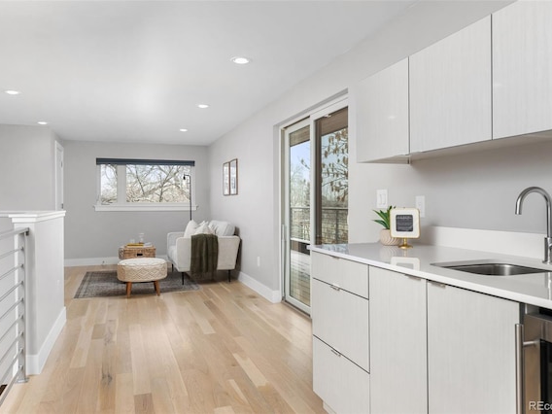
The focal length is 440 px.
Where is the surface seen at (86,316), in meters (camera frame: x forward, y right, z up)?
(4.45, -1.89, -1.09)

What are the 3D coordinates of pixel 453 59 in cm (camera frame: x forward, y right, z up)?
(187, 75, 62)

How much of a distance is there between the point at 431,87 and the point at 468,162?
0.48 metres

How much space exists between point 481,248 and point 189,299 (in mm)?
3735

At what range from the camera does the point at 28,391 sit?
2708mm

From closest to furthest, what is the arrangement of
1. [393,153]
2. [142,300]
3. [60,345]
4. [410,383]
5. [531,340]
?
[531,340] < [410,383] < [393,153] < [60,345] < [142,300]

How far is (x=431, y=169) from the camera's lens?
2524 mm

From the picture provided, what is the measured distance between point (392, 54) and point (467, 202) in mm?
1145

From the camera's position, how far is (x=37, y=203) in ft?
21.7

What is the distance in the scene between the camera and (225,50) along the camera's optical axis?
337 cm

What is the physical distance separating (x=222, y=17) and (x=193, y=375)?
2296 millimetres

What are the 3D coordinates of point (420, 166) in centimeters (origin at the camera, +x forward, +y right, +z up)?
(260, 85, 24)

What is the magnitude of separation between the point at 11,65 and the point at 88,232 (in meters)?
4.84

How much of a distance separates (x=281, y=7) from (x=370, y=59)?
77 cm

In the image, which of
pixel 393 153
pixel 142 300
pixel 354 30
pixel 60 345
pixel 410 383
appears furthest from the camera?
pixel 142 300

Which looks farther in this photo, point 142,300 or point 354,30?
point 142,300

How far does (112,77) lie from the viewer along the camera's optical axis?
160 inches

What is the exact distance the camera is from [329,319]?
228 cm

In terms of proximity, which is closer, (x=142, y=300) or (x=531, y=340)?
(x=531, y=340)

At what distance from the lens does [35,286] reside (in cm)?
309

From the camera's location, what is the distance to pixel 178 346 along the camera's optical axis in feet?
11.4

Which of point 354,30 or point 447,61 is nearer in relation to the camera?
point 447,61

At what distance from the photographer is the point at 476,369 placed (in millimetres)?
1331
